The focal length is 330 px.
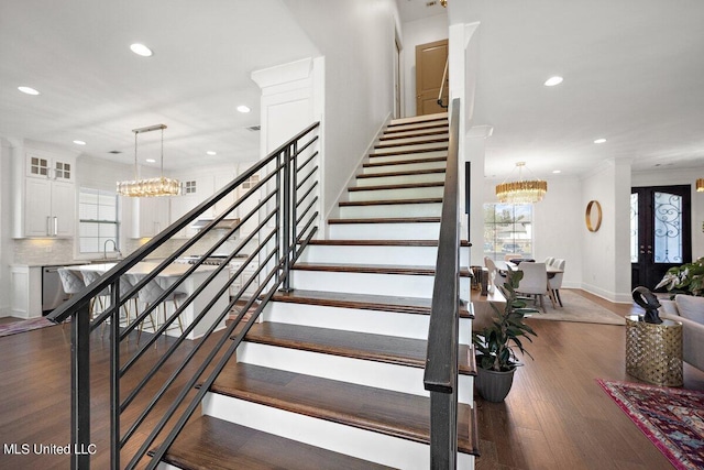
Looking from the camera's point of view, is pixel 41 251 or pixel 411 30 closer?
pixel 41 251

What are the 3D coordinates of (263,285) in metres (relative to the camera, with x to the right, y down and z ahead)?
(-0.57, 0.33, 2.11)

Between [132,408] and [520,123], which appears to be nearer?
[132,408]

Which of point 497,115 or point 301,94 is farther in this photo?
point 497,115

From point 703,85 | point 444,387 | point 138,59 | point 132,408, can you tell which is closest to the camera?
point 444,387

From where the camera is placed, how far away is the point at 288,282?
232 centimetres

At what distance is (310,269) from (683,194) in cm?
945

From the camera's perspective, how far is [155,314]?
15.0 feet

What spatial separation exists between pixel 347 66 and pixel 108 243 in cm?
628

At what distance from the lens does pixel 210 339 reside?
416 centimetres

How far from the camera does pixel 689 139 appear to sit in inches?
216

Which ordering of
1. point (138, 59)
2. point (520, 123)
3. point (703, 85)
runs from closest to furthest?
point (138, 59) → point (703, 85) → point (520, 123)

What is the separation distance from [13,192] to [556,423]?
7.80 metres

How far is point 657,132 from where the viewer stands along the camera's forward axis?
5199 mm

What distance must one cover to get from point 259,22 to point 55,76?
238 cm

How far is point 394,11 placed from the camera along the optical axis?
6277 millimetres

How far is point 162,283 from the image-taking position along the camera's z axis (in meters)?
3.84

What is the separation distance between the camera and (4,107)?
13.0 ft

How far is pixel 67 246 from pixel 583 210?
37.7 ft

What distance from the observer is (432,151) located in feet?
12.6

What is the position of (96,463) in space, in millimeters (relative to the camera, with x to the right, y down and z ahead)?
(-1433, 1282, 1829)

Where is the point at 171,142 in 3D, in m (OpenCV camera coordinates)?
(-3.09, -1.58, 5.57)

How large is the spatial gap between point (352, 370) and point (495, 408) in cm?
167
